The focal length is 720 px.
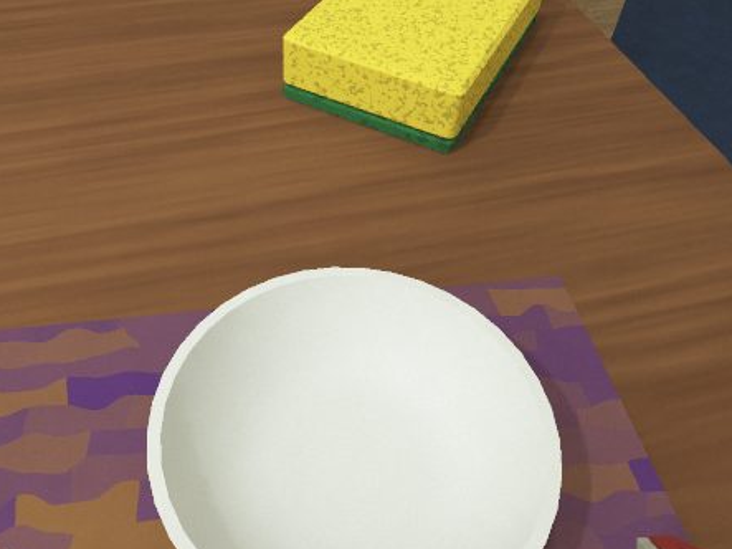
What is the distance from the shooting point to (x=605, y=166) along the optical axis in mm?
274

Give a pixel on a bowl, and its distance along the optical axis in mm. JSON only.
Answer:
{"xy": [354, 455], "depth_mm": 185}

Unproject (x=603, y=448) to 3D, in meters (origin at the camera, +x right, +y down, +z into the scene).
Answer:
(0.062, 0.045, 0.197)

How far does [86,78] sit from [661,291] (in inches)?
9.04

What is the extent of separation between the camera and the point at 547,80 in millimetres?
309

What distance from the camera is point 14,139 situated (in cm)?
25.9

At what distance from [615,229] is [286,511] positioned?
5.86 inches

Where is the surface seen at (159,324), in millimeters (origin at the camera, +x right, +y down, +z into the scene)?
(-61, 15, 210)

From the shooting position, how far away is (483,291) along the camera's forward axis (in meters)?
0.228

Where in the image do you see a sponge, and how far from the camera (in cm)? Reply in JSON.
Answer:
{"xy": [415, 37], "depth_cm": 27.0}

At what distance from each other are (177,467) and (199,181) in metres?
0.119

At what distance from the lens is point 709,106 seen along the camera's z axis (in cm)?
192.2

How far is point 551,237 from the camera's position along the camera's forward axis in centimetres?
24.8

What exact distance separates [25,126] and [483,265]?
0.177 metres

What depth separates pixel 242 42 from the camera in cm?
31.1

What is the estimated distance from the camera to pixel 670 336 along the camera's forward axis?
22.5cm
